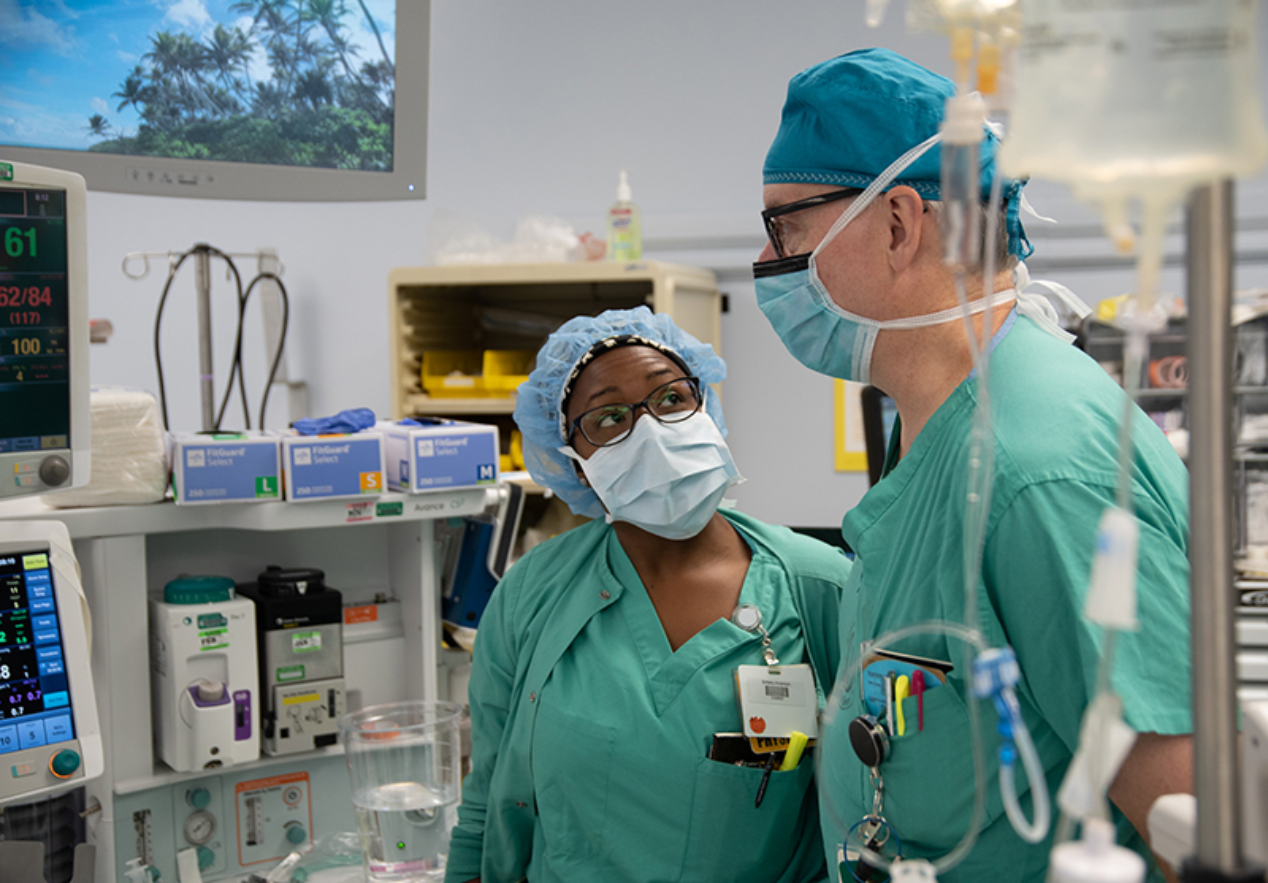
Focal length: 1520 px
The 3D distance between the light blue surgical mask at column 848, row 330 and the blue surgical bouffant cap at column 874, row 132 comes to 0.5 ft.
In this photo, of the light blue surgical mask at column 848, row 330 and the white surgical mask at column 663, row 476, the one closer to the camera is the light blue surgical mask.
Comparing how far the green scrub sleeve at column 1057, row 600 and the clear plastic container are from the camera, the nearer is the green scrub sleeve.
The white surgical mask at column 663, row 476 and the clear plastic container at column 404, row 785 are 1.6 ft apart.
The photo places point column 937, row 679 at a depth of 3.4 ft.
The blue surgical bouffant cap at column 874, row 132 sits 3.9 ft from the camera.
Between point column 1096, row 428 and point column 504, row 628, the one more in the foreground is point column 1096, row 428.
